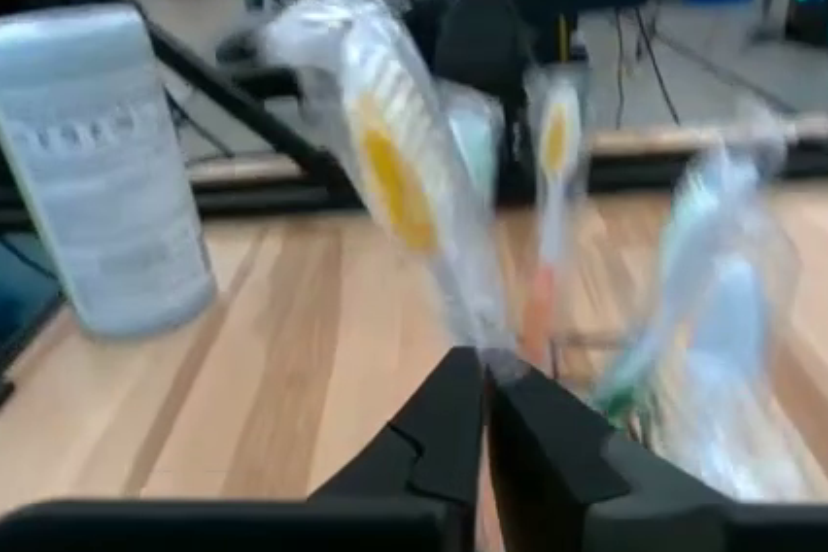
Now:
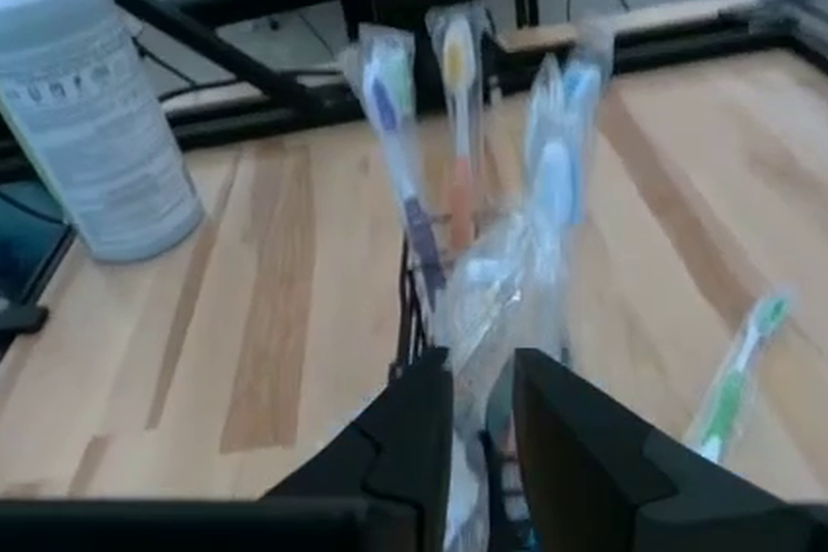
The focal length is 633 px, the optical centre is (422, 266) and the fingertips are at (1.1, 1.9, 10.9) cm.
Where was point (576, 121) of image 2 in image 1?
[760, 229]
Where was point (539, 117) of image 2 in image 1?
[702, 217]
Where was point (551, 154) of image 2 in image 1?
[731, 271]
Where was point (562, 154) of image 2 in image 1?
[747, 274]
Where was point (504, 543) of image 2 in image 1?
out of view
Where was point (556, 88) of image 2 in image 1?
[722, 182]
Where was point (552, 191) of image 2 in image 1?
[740, 323]
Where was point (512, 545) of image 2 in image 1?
out of view
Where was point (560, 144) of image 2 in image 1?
[742, 260]
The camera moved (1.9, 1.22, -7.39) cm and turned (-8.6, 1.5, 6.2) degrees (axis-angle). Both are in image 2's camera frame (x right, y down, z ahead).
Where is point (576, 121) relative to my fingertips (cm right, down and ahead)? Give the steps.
Same point in image 1: (760, 229)
Lens distortion: small
With the camera's turn undone = (760, 229) rotated by (8.6, -1.5, -6.2) degrees = (736, 97)
Shift in x = 736 - 576 = 160 px
Pixels from centre = 736 - 422 = 314 px
Depth = (focal length * move right - pixels from centre * move ahead) / shift = (633 * 1.9 - 314 * (-7.39)) / 160 = (1202.7 - (-2320.46)) / 160 = 3523.16 / 160 = 22.0 cm
Right of the camera = (x - centre x) * depth / focal length = (576 - 422) * 22.0 / 633 = 5.4 cm
Down from the camera = (y - centre y) * depth / focal length = (121 - 266) * 22.0 / 633 = -5.0 cm
Offset = (right, down, depth) - fingertips = (5.4, -5.0, 22.0) - (1.1, 1.9, 10.9) = (4.3, -6.9, 11.1) cm
Between the fingers? no
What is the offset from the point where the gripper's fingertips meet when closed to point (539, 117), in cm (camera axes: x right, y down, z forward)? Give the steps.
Same point in image 1: (702, 217)
Lens distortion: small
With the camera's turn undone = (702, 217) rotated by (8.6, -1.5, -6.2) degrees = (677, 91)
Shift in x = 677 - 539 = 138 px
Pixels from centre = 677 - 422 = 255 px
Depth = (focal length * move right - pixels from centre * move ahead) / shift = (633 * 1.9 - 255 * (-7.39)) / 138 = (1202.7 - (-1884.45)) / 138 = 3087.15 / 138 = 22.4 cm
Right of the camera = (x - centre x) * depth / focal length = (539 - 422) * 22.4 / 633 = 4.1 cm
Down from the camera = (y - centre y) * depth / focal length = (117 - 266) * 22.4 / 633 = -5.3 cm
Offset = (right, down, depth) - fingertips = (4.1, -5.3, 22.4) - (1.1, 1.9, 10.9) = (3.0, -7.2, 11.5) cm
Between the fingers? no
